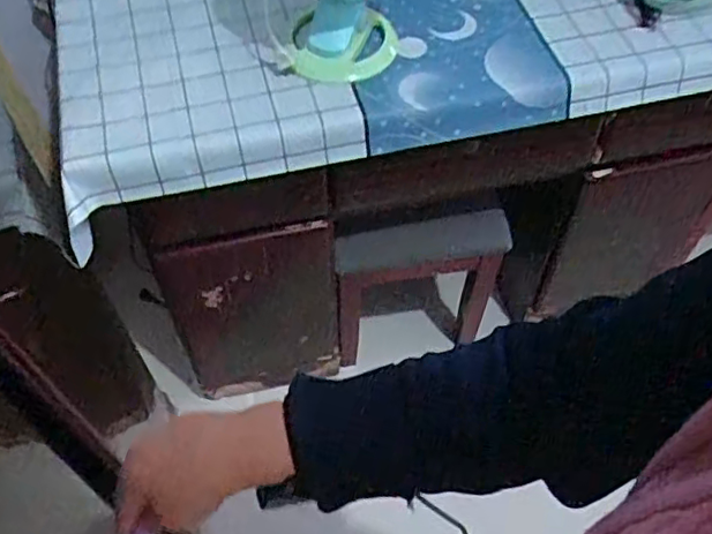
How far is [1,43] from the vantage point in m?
1.53

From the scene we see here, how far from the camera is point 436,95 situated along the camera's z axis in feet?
3.43

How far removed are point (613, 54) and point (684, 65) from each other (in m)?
0.11

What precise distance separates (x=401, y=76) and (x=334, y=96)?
121 mm

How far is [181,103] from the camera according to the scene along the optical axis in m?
1.04

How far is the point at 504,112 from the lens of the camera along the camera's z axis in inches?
41.83

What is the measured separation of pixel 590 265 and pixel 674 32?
0.64 meters

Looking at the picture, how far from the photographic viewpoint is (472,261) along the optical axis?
4.963 feet

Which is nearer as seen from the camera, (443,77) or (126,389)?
(443,77)

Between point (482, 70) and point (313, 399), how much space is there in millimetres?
745

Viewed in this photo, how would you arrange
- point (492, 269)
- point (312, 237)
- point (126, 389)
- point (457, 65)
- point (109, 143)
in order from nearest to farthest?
point (109, 143) → point (457, 65) → point (312, 237) → point (126, 389) → point (492, 269)

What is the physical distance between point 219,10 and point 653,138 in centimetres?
77.3

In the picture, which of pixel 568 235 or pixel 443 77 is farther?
pixel 568 235

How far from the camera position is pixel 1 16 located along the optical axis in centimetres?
147.7

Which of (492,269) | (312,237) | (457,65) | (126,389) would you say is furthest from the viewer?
(492,269)

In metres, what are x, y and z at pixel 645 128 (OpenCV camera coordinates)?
(0.486, -0.228, 1.206)

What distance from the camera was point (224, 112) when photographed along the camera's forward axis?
103.0 cm

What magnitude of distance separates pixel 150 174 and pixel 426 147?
409 mm

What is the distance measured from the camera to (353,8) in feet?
3.70

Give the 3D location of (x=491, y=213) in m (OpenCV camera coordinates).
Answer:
(0.260, -0.098, 1.360)

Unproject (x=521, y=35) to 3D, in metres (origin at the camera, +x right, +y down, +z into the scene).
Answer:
(0.262, -0.365, 1.156)

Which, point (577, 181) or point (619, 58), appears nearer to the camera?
point (619, 58)

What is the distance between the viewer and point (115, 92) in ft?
3.48
